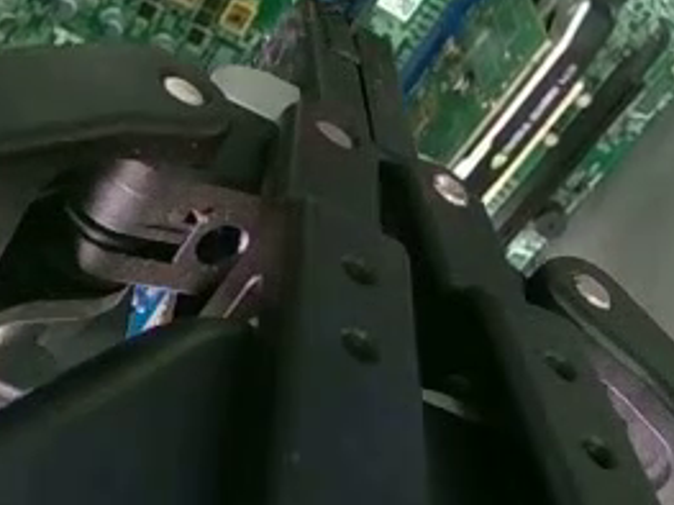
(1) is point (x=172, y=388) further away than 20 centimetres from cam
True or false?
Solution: False
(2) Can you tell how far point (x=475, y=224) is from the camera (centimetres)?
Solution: Approximately 12.9 centimetres
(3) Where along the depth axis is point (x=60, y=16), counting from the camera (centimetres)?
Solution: Approximately 33.0 centimetres
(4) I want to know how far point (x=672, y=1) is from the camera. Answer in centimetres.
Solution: Approximately 33.0 centimetres
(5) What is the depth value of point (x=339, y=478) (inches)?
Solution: Approximately 2.9 inches
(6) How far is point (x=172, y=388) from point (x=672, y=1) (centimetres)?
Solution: Approximately 29.1 centimetres
